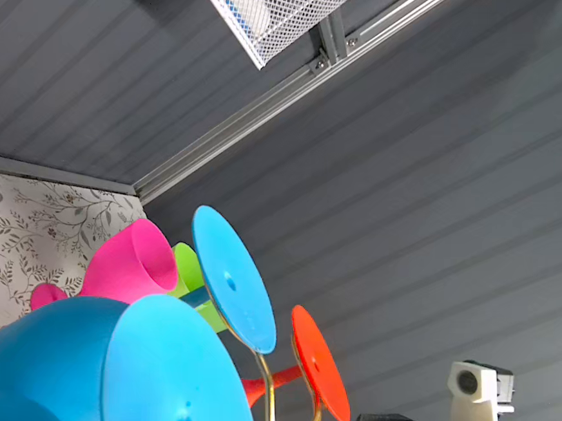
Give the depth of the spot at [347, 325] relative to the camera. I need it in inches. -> Approx. 33.1 in
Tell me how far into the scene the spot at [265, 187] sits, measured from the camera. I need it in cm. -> Approx. 89.1 cm
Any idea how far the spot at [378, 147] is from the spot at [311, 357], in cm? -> Approx. 61.1 cm
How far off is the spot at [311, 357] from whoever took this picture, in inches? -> Approx. 11.4 in
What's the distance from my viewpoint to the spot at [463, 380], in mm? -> Approx. 480 mm
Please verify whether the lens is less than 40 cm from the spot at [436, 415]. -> No
